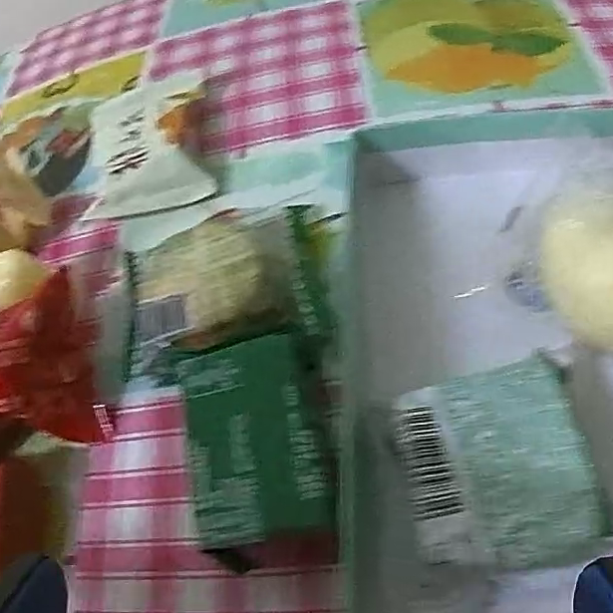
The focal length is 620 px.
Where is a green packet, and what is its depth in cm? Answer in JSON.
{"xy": [260, 448], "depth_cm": 18.2}
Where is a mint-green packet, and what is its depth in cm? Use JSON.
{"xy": [505, 483], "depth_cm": 15.7}
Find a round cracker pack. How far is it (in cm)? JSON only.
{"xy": [215, 279], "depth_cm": 22.5}
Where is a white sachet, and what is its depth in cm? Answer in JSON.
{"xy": [152, 153], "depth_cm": 26.5}
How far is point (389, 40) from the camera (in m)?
0.294
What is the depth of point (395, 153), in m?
0.236
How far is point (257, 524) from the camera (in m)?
0.171
